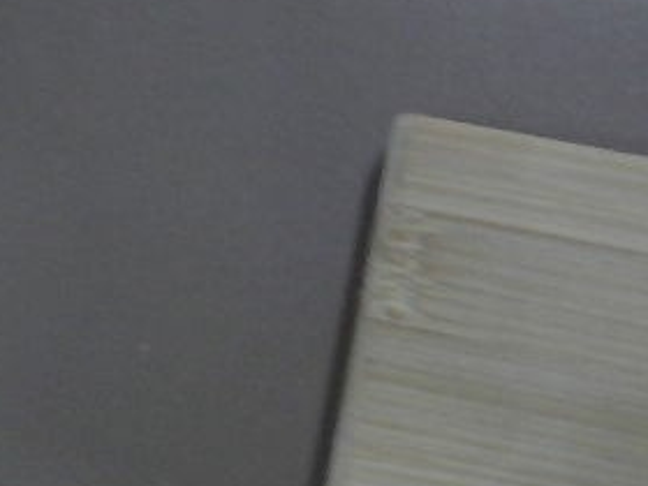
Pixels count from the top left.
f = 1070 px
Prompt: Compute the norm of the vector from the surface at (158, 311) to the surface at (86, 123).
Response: Around 0.045 m.

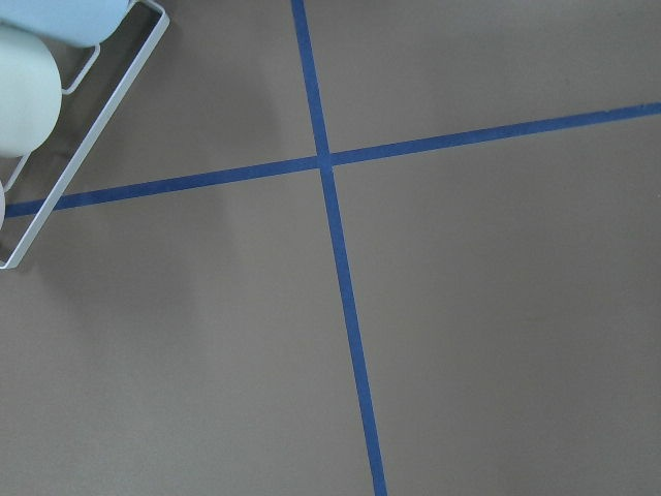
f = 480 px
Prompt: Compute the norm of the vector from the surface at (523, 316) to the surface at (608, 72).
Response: Around 0.218 m.

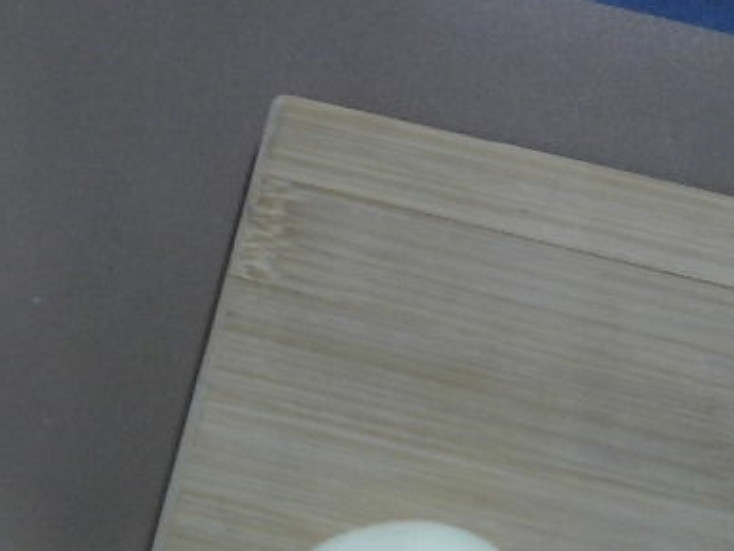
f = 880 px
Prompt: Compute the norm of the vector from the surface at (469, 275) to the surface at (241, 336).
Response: Around 0.054 m.

